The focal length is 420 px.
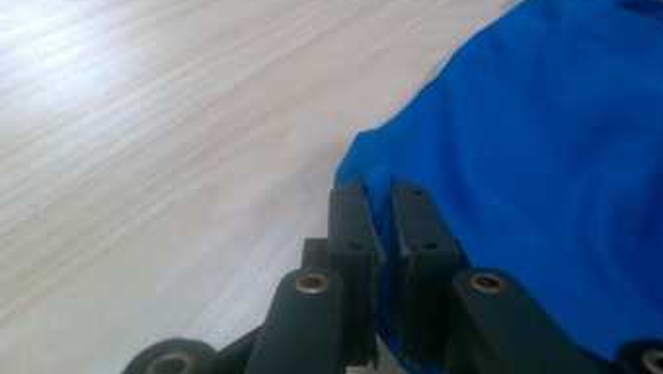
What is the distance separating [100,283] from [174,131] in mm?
64

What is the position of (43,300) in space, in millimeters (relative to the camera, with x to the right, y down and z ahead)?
(-83, 33, 123)

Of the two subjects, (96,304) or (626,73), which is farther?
(626,73)

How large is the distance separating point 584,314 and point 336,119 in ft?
0.392

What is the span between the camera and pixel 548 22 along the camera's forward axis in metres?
0.245

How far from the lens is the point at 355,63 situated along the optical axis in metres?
0.207

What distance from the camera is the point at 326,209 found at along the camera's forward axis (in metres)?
0.156

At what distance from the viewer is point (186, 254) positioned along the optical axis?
0.451ft

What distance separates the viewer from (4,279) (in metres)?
0.125

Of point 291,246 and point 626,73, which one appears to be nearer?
point 291,246

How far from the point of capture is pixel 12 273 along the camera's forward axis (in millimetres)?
126

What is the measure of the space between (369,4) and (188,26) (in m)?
0.100

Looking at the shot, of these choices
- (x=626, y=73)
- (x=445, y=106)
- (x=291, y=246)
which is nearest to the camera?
(x=291, y=246)

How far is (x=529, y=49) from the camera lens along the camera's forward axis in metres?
0.229

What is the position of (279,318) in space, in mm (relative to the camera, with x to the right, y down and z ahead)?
(-8, 20, 63)

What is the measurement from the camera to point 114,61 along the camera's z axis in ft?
0.603

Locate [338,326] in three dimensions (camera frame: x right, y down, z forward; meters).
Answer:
(0.001, 0.020, 0.061)

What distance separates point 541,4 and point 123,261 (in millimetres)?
268

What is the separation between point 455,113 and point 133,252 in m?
0.144

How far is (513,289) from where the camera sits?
0.069 metres

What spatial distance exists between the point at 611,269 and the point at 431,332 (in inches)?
4.84

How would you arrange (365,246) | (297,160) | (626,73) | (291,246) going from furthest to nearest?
(626,73) > (297,160) > (291,246) > (365,246)

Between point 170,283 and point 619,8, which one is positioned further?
point 619,8
